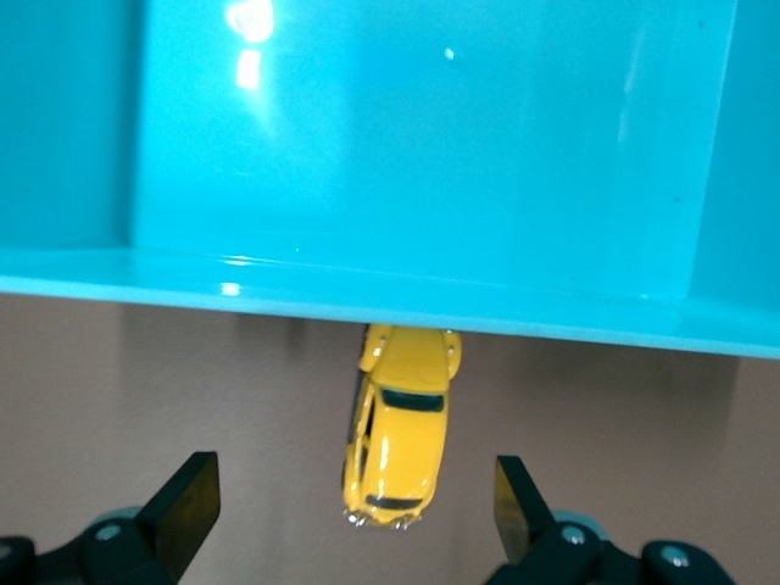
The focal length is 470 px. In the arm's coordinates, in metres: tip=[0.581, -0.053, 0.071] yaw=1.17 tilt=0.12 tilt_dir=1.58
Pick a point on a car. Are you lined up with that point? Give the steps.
Car: pixel (397, 434)
Going straight down, the gripper lands at: (353, 403)
Gap right in the image ≈ 0.019 m
Gap up in the image ≈ -0.009 m
Image right, in the arm's axes = (cos(yaw), sin(yaw)) = (cos(1.17), sin(1.17)) = (0.390, 0.921)
Image up, in the arm's axes = (-sin(yaw), cos(yaw)) = (-0.921, 0.390)
Move = gap right * image right + gap up * image up = 0.019 * (0.390, 0.921) + (-0.009) * (-0.921, 0.390) = (0.016, 0.014) m
New position = tip + move = (0.581, -0.053) + (0.016, 0.014) = (0.597, -0.039) m
Length of the move = sqrt(0.016^2 + 0.014^2) = 0.021 m
Lined up (within 0.02 m)? 0.021 >= 0.02, so no
